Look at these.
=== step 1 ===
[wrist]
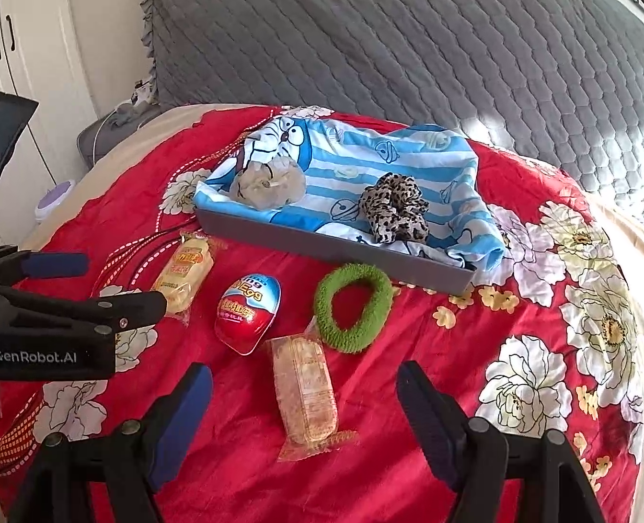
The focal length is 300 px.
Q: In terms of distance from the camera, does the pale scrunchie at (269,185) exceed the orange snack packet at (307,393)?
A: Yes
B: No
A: A
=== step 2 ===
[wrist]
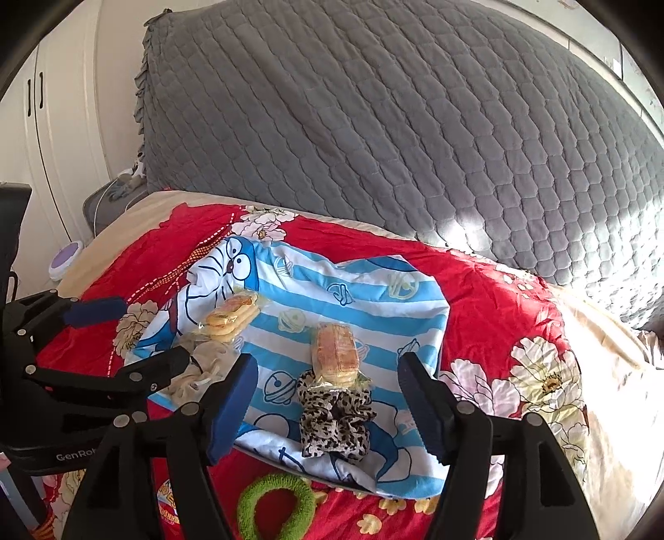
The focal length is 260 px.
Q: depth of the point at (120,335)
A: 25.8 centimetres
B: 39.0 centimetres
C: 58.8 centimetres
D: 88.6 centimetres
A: A
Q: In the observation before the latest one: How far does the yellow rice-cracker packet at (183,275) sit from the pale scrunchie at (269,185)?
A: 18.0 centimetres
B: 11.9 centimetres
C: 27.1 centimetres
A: B
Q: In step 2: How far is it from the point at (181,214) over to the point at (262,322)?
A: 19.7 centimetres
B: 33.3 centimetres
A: B
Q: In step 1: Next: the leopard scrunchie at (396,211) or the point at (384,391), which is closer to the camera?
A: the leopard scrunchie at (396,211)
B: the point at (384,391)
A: B
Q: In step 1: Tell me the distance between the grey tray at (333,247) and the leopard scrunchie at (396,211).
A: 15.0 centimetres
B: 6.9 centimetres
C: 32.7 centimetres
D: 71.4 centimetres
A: B
